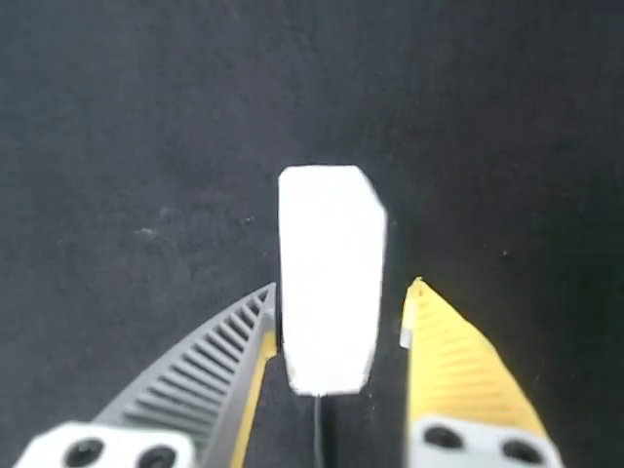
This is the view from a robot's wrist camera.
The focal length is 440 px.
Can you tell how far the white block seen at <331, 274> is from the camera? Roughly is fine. roughly 4 inches
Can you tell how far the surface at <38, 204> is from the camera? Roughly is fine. roughly 4 inches
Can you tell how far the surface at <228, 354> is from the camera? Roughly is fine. roughly 4 inches
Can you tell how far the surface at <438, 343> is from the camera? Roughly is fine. roughly 4 inches
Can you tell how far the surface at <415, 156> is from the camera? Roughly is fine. roughly 4 inches
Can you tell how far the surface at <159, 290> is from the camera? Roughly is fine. roughly 5 inches
